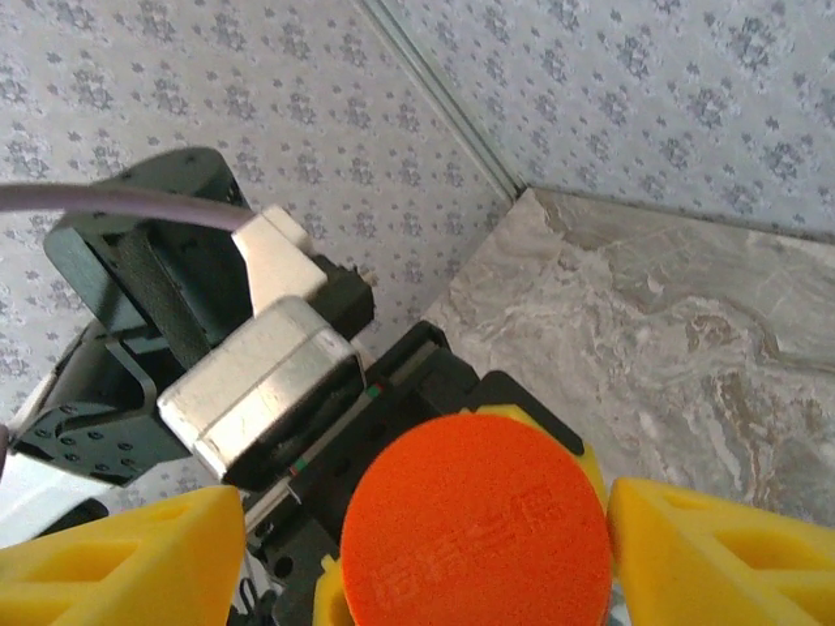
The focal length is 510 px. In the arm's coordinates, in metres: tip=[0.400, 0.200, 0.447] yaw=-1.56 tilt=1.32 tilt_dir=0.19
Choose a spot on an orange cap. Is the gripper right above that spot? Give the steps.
Orange cap: at (476, 523)
Where the gripper would land: (425, 506)
Offset right in the picture: about 0.008 m
Offset up in the picture: about -0.004 m
Picture right, in the arm's axes = (cos(yaw), sin(yaw)) = (cos(-1.56), sin(-1.56)) = (0.011, -1.000)
Picture up, in the arm's axes = (-sin(yaw), cos(yaw)) = (1.000, 0.011)
Move = offset right * picture right + offset up * picture up = 0.008 * (0.011, -1.000) + (-0.004) * (1.000, 0.011) = (-0.004, -0.008) m
Goal = tip + move = (0.400, 0.200) + (-0.004, -0.008) = (0.396, 0.192) m
Length of the move = sqrt((-0.004)^2 + (-0.008)^2) = 0.009 m
Lined up (within 0.02 m)? 0.009 < 0.02, so yes
